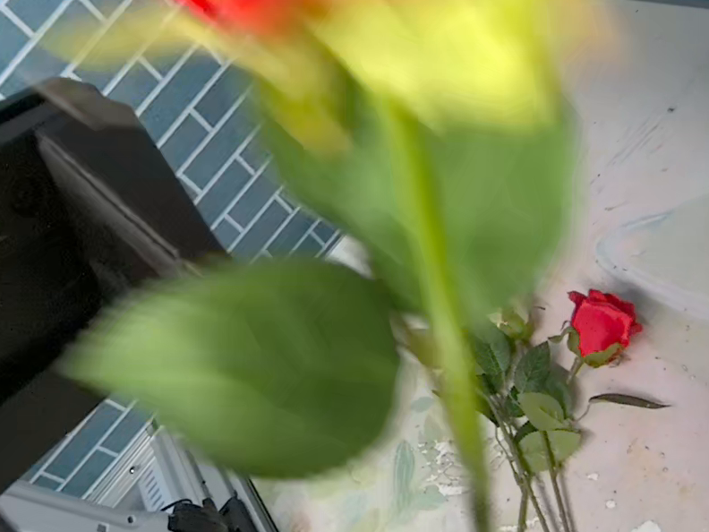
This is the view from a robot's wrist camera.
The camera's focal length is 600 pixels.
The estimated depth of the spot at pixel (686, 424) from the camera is 49.4 cm.
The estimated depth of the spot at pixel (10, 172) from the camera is 11.1 cm.
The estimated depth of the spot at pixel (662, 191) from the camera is 60.7 cm.
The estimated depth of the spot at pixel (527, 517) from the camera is 52.3 cm.
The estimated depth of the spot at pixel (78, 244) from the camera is 12.7 cm.
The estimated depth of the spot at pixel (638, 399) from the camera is 52.3 cm.
